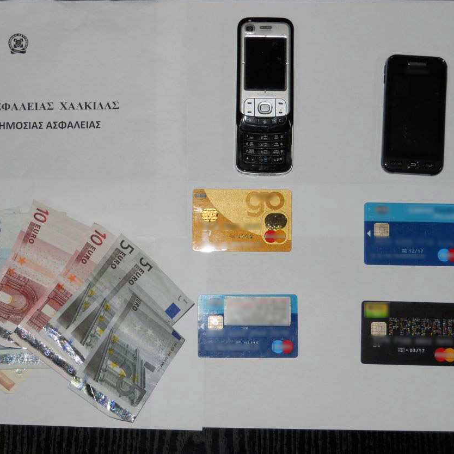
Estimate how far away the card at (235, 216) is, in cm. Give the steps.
Edges: (192, 220), (291, 220)
Actual size across the view ≈ 8.6 cm
Size in the image = 291 − 192 = 99 px
Focal length ≈ 870 px
Distance from the camera = focal length × actual size / size in the image = 870 × 8.6 / 99 = 75.6 cm
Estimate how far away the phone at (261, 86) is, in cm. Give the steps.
Edges: (265, 19), (264, 174)
Actual size across the view ≈ 13.4 cm
Size in the image = √((265 − 264)² + (174 − 19)²) = 155 px
Distance from the camera = focal length × actual size / size in the image = 870 × 13.4 / 155 = 75.2 cm
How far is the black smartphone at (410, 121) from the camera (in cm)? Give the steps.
Edges: (416, 56), (411, 174)
Actual size across the view ≈ 10.3 cm
Size in the image = √((416 − 411)² + (174 − 56)²) = 118 px
Distance from the camera = focal length × actual size / size in the image = 870 × 10.3 / 118 = 75.9 cm
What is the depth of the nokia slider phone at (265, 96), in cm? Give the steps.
Edges: (265, 18), (264, 174)
Actual size across the view ≈ 13.4 cm
Size in the image = √((265 − 264)² + (174 − 18)²) = 156 px
Distance from the camera = focal length × actual size / size in the image = 870 × 13.4 / 156 = 74.7 cm
